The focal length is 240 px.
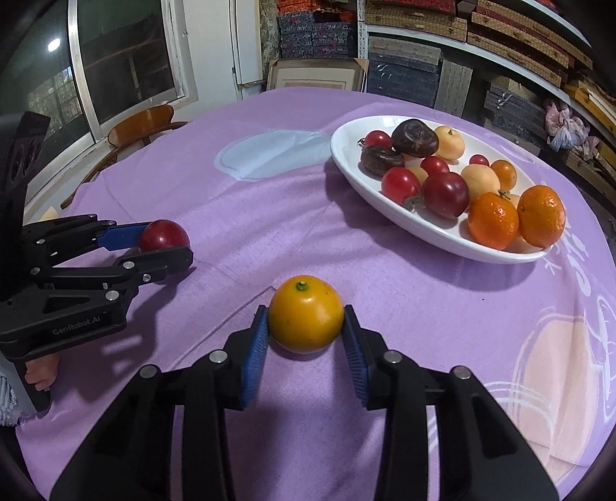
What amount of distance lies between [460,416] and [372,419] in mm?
64

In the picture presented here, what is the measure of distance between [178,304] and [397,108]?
0.554 metres

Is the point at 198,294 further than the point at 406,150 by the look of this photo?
No

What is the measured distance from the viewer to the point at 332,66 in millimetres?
1010

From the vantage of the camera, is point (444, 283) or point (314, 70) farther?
point (314, 70)

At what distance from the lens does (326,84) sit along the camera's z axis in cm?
108.6

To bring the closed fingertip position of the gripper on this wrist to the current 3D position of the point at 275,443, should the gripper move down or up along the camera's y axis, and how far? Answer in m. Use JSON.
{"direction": "down", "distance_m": 0.057}

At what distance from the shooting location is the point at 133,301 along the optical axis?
0.470 ft

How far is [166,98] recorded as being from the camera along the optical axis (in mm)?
954

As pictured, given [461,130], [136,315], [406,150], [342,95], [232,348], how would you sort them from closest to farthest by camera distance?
1. [232,348]
2. [136,315]
3. [406,150]
4. [461,130]
5. [342,95]

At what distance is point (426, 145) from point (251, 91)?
1.537 metres

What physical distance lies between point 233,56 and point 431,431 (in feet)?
5.490

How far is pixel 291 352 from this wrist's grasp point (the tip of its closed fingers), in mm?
20

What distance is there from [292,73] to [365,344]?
5.110 ft

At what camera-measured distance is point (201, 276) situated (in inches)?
6.17

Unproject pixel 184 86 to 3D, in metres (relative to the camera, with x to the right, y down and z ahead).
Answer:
(-0.693, -0.970, 0.980)

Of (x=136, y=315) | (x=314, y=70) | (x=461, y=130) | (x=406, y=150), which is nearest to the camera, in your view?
(x=136, y=315)

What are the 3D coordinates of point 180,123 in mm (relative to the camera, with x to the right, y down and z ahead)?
(-526, -558, 793)

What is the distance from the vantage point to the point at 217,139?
33.6cm

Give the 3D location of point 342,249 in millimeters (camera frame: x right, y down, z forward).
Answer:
(27, -3, 164)

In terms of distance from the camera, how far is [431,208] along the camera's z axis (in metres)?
0.163

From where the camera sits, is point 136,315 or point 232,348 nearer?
point 232,348

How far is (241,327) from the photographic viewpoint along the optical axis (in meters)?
0.131

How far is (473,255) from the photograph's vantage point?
12.5 centimetres

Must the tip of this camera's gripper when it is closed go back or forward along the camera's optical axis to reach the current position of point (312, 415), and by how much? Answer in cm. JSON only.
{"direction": "back", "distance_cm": 3.1}

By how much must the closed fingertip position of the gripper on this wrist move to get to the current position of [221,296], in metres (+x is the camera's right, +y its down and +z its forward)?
(-0.055, -0.009, 0.017)

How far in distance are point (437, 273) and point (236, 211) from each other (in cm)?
16.8
